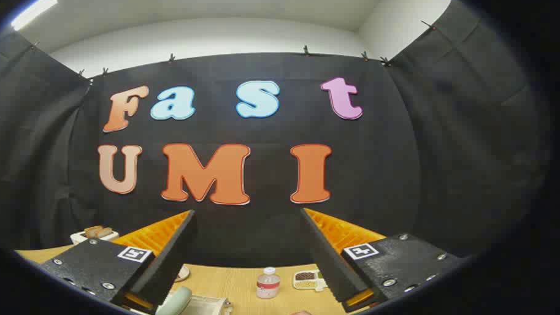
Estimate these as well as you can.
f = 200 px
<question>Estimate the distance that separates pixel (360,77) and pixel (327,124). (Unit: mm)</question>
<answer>413 millimetres</answer>
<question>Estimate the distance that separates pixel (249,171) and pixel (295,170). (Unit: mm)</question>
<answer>188 millimetres</answer>
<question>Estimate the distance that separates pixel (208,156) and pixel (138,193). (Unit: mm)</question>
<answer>398 millimetres</answer>
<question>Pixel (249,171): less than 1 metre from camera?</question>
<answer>yes</answer>
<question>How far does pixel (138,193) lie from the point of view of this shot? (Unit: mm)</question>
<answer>739 millimetres</answer>
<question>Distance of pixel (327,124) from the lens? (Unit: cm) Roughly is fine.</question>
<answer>89 centimetres</answer>
